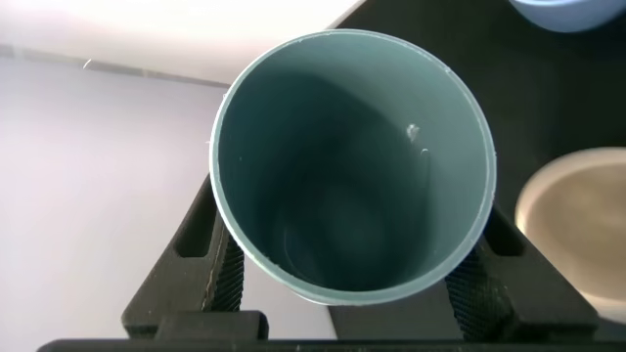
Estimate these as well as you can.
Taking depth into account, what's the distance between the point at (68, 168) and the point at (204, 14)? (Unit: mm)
213
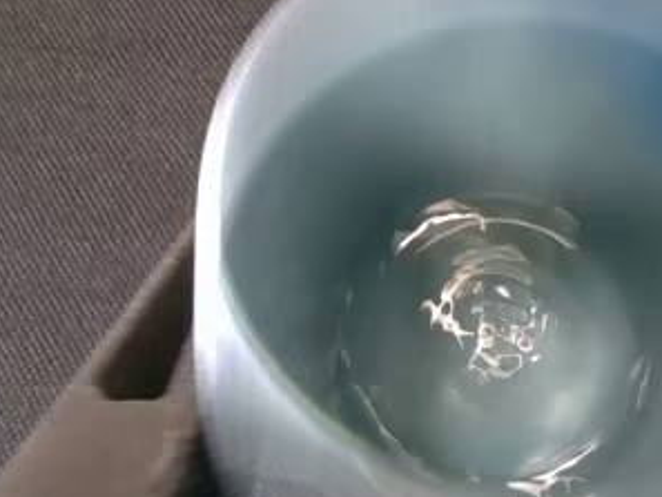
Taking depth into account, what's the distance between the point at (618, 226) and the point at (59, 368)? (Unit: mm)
141
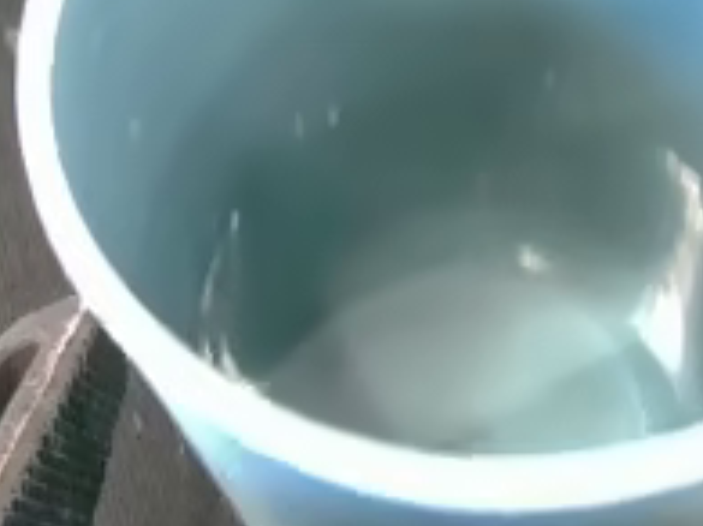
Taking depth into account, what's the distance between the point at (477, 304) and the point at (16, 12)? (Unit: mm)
105
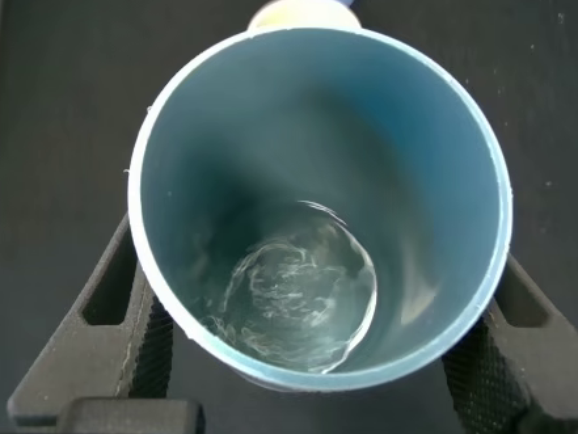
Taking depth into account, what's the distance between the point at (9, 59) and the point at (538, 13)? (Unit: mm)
526
